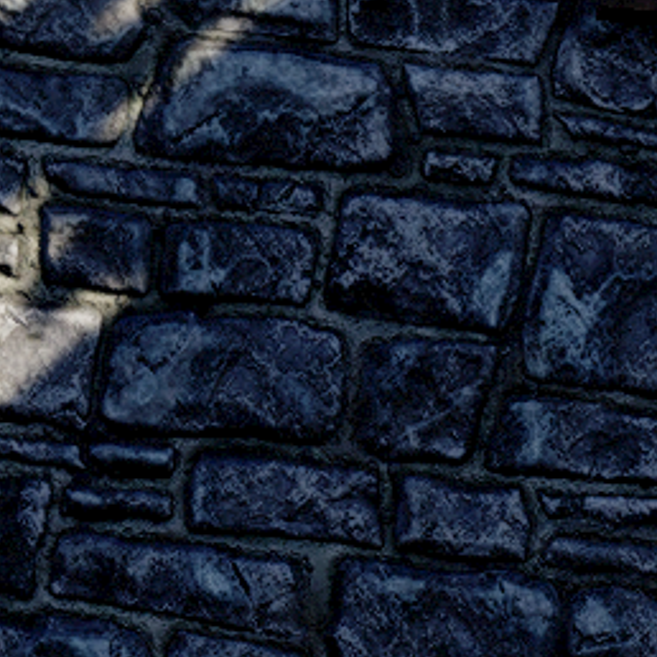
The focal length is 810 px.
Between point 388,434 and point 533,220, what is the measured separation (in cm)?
120

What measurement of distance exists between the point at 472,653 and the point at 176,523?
1.56 m

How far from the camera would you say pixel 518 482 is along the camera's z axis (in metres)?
3.75

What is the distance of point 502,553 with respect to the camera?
12.2 ft

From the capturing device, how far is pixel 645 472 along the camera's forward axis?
12.1 ft

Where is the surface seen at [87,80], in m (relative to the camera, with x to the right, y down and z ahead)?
(-1.09, -1.09, 4.20)

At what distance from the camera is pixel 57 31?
13.9 feet

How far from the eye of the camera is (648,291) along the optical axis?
3.80 metres

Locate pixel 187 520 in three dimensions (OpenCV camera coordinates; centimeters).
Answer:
(-67, 94, 389)

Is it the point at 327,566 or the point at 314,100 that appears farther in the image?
the point at 314,100

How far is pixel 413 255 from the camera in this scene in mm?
3937

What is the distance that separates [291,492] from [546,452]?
1230 millimetres

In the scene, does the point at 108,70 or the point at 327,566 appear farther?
the point at 108,70

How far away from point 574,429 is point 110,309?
2.27 metres

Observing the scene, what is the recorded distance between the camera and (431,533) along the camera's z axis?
3.76 metres

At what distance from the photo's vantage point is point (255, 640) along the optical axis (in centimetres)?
378

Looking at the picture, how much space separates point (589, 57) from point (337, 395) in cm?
194

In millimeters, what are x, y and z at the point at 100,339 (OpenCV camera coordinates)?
(-1068, 91, 4042)

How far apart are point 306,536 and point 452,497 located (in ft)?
2.36

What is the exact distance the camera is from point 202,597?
383 centimetres

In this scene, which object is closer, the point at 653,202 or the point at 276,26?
the point at 653,202
